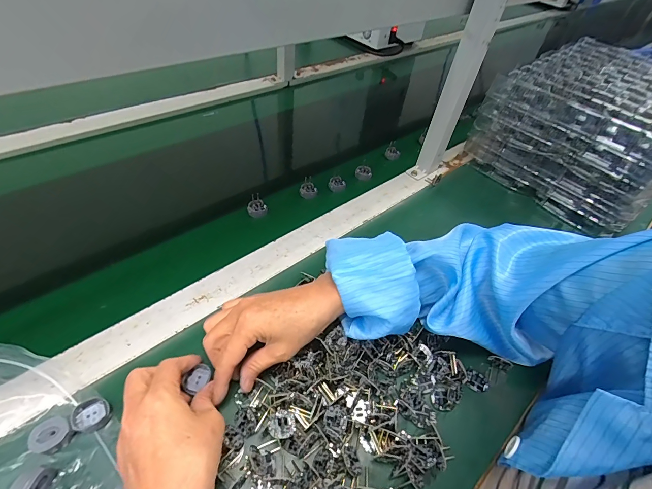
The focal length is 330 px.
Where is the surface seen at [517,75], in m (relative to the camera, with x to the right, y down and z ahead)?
(0.308, -0.272, 0.538)

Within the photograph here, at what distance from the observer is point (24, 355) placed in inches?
11.42

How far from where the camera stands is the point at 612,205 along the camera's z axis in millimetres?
507

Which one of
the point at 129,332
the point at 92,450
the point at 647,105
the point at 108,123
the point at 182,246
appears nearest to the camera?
the point at 92,450

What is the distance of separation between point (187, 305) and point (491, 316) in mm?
347

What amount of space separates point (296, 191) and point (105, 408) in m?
0.373

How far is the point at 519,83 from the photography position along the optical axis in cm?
52.4

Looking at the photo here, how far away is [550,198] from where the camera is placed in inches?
22.30

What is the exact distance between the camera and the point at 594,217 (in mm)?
531

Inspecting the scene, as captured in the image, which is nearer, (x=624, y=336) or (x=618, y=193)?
(x=624, y=336)

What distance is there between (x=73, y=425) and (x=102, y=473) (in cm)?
4.9

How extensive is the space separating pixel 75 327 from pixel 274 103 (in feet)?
2.047

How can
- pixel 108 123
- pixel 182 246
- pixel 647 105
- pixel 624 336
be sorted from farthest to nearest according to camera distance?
pixel 108 123 → pixel 647 105 → pixel 182 246 → pixel 624 336

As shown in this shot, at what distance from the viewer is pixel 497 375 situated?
36.5cm

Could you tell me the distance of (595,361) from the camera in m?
0.274

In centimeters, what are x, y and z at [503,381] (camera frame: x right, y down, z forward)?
(19.2, 14.9, 36.3)

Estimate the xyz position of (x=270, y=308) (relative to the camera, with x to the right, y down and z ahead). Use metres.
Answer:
(-0.051, 0.058, 0.305)

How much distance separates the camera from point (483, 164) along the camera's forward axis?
628 millimetres

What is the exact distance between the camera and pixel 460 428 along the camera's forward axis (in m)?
0.331

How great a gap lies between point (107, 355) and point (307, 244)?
0.856ft

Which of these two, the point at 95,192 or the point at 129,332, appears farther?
the point at 95,192

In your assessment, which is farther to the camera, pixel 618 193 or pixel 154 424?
pixel 618 193

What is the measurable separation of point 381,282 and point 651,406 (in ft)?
0.629
